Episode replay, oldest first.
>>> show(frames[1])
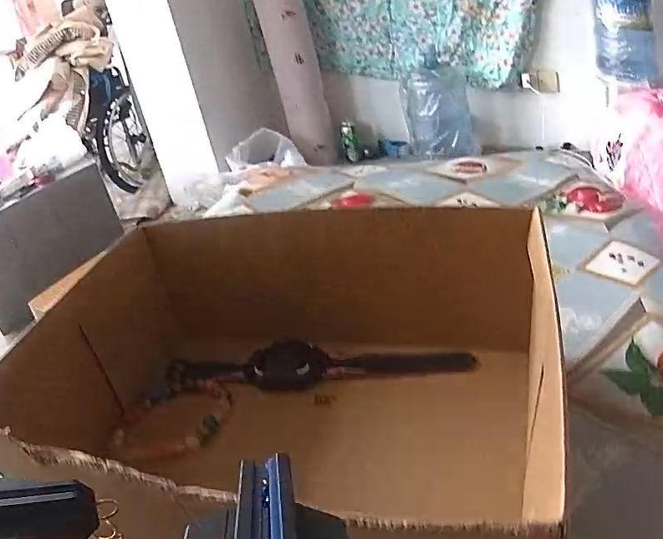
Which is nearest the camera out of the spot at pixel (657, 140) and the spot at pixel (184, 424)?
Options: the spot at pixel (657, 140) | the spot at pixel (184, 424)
the spot at pixel (184, 424)
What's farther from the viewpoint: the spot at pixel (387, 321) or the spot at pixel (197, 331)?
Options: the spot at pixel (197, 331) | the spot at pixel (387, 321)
the spot at pixel (197, 331)
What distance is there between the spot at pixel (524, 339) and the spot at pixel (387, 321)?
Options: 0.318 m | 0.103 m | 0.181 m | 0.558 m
0.103 m
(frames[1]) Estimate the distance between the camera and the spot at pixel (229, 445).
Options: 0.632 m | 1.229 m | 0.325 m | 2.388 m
0.325 m
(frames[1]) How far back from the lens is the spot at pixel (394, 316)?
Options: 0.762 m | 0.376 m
0.376 m
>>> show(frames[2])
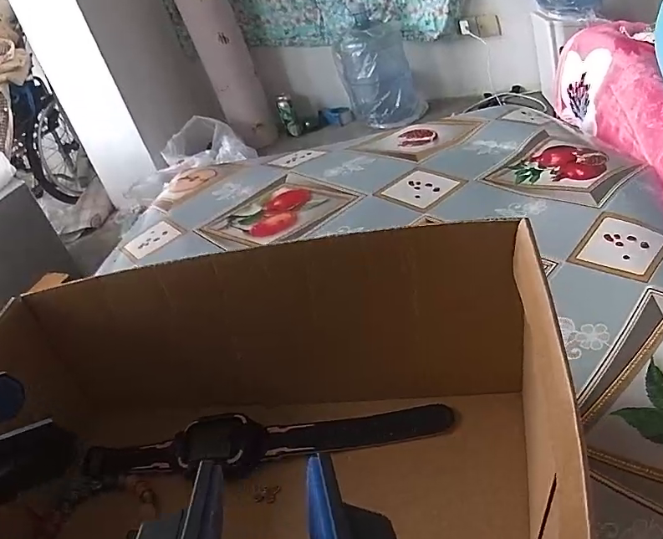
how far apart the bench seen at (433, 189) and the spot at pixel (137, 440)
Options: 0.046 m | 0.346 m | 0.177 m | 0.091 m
0.346 m
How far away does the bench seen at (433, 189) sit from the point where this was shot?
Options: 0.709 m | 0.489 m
0.489 m
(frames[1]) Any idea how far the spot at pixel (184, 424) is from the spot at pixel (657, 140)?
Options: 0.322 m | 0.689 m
0.689 m
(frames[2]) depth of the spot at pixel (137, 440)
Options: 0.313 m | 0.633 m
0.313 m
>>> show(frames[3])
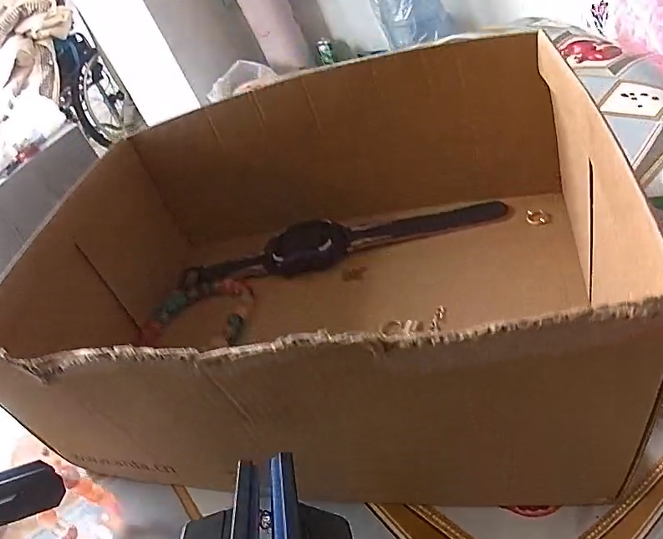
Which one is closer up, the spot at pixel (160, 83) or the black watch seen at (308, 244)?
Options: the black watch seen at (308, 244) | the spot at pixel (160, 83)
the black watch seen at (308, 244)
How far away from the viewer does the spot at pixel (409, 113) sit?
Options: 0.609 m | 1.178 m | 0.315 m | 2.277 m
0.315 m
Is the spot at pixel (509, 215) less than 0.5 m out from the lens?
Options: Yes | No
Yes
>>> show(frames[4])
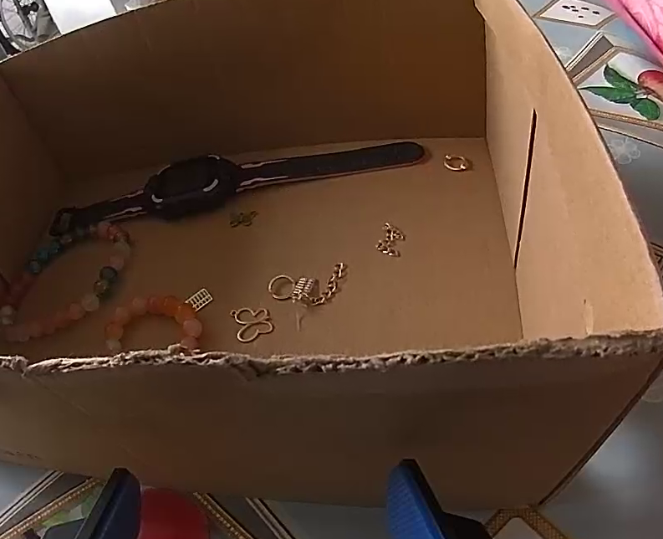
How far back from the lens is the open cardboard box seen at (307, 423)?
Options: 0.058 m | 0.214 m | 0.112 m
0.112 m
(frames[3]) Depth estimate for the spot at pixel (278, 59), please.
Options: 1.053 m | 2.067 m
2.067 m
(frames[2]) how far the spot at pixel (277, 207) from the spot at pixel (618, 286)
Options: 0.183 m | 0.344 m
0.344 m
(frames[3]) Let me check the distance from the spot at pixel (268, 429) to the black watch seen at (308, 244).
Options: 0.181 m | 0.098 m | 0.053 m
0.181 m
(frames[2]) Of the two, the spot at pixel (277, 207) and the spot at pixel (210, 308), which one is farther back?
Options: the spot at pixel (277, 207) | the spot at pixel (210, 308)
the spot at pixel (277, 207)
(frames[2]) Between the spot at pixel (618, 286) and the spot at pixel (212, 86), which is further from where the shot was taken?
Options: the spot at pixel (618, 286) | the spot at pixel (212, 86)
the spot at pixel (212, 86)
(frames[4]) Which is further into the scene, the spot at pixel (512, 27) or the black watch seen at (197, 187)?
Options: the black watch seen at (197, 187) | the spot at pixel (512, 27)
the black watch seen at (197, 187)
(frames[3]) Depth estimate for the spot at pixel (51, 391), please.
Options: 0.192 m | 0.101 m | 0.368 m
0.192 m
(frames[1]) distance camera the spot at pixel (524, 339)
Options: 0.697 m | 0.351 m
0.351 m
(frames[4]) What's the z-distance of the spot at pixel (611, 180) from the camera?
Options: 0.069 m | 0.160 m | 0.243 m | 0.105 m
0.105 m
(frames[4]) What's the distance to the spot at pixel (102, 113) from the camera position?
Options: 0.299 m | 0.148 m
0.299 m
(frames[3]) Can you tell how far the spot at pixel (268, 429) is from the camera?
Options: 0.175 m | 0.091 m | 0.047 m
0.175 m
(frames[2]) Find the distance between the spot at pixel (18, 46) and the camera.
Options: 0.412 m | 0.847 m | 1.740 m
1.740 m
